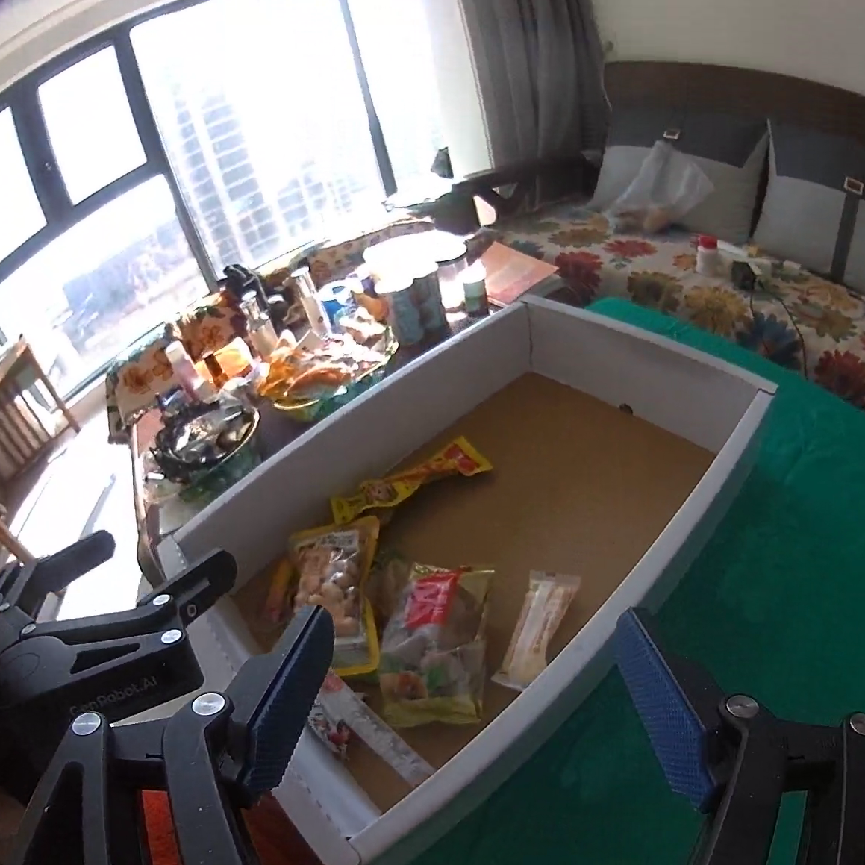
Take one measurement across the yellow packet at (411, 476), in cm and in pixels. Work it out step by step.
Actual span ≈ 16.2 cm
Endpoints: (331, 506), (478, 452)
Span in pixels = √((478 − 331)² + (506 − 452)²) = 157 px
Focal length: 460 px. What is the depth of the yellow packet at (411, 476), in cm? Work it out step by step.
Depth = focal length × actual span ÷ span in pixels = 460 × 16.2 ÷ 157 = 47.5 cm
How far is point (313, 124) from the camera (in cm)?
221.3
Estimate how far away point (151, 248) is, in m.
2.063
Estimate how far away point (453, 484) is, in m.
0.465
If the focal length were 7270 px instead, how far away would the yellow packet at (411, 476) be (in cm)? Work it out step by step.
Depth = focal length × actual span ÷ span in pixels = 7270 × 16.2 ÷ 157 = 750.2 cm
